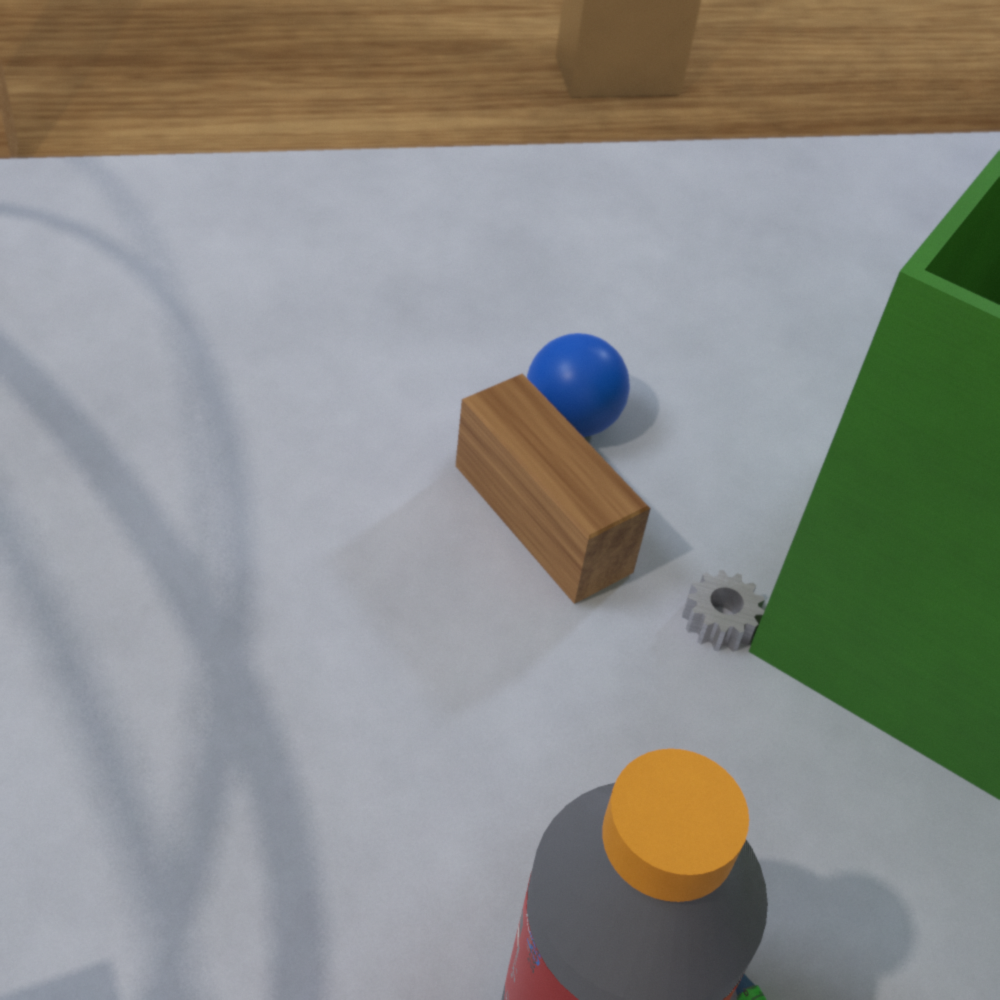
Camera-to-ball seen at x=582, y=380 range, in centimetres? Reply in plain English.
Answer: Roughly 50.6 centimetres from the viewpoint.
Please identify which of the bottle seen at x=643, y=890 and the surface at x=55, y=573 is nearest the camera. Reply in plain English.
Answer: The bottle seen at x=643, y=890 is in front.
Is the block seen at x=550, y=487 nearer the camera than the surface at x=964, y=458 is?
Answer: Nope.
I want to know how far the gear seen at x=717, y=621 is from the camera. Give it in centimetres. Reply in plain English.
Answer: It's roughly 46.8 centimetres from the lens.
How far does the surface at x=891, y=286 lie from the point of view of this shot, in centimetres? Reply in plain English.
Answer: Roughly 61.4 centimetres.
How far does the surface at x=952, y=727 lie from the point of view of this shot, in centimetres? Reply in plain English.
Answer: 43.8 centimetres.
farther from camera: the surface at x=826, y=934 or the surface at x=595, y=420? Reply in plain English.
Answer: I think the surface at x=595, y=420.
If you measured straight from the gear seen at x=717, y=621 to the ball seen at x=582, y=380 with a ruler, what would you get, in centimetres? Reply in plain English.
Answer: approx 10.3 centimetres
